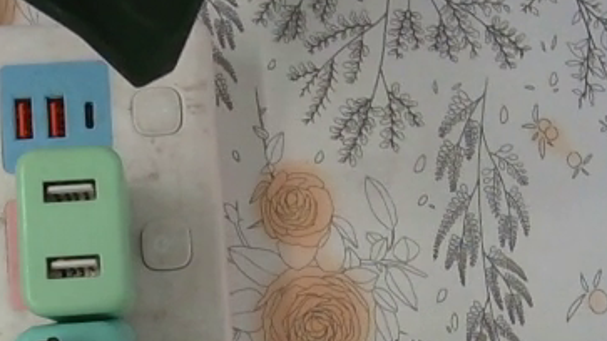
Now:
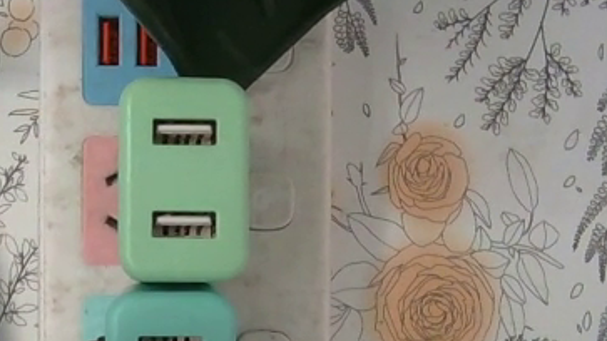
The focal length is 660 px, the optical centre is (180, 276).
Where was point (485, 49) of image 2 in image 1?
[334, 93]
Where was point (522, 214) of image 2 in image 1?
[384, 233]
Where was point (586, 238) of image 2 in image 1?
[444, 248]
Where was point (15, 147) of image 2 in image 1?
out of view
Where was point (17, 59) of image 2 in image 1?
out of view
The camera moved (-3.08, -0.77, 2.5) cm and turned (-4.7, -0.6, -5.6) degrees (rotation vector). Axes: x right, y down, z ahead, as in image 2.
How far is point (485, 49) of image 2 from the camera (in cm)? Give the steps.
Same point in image 1: (334, 93)
Lens distortion: small
With the camera's turn undone = (334, 93) rotated by (4.7, 0.6, 5.6) degrees = (366, 50)
Parallax in x = 366 - 485 = -119 px
Pixels from centre = 366 - 180 = 186 px
Depth = (focal length * move right - pixels from centre * move ahead) / parallax = (660 * (-3.08) - 186 * 2.5) / (-119) = (-2032.8 - 465) / (-119) = -2497.8 / (-119) = 21.0 cm
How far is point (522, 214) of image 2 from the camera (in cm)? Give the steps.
Same point in image 1: (384, 233)
Lens distortion: small
With the camera's turn undone = (384, 233) rotated by (4.7, 0.6, 5.6) degrees = (399, 199)
Parallax in x = 399 - 522 = -123 px
Pixels from centre = 399 - 180 = 219 px
Depth = (focal length * move right - pixels from centre * move ahead) / parallax = (660 * (-3.08) - 219 * 2.5) / (-123) = (-2032.8 - 547.5) / (-123) = -2580.3 / (-123) = 21.0 cm
